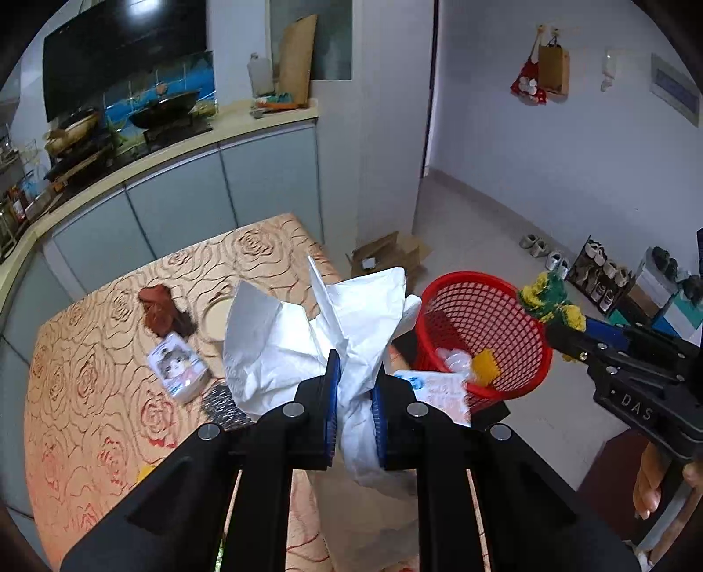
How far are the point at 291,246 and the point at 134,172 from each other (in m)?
0.711

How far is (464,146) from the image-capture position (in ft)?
5.929

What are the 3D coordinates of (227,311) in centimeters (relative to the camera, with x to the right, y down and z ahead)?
(-11.1, 1.7, 22.6)

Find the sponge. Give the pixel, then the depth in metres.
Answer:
(549, 299), 0.151 metres

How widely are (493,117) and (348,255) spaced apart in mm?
1550

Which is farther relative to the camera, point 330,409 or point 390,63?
point 390,63

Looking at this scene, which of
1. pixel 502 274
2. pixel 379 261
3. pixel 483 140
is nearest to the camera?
pixel 379 261

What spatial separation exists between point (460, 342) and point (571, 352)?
362mm

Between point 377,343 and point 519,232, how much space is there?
2015 mm

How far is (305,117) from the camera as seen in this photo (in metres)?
0.852

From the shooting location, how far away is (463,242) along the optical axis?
1.553 meters

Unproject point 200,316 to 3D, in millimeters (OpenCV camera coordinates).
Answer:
(-200, 32, 321)

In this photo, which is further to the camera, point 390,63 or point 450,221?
point 450,221

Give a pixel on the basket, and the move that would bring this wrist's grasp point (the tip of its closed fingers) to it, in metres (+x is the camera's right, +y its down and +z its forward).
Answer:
[466,280], offset (0.178, -0.054, 0.260)

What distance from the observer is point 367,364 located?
0.343 feet

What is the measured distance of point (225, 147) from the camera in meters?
0.762

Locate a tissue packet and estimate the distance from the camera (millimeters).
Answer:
(178, 368), 238 millimeters

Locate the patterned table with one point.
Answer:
[88, 396]

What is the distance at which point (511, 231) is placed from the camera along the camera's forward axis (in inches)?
65.85

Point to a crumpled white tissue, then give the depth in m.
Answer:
(286, 339), 0.119 m

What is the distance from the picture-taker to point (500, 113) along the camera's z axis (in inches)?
54.38

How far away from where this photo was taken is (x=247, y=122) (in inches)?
30.28
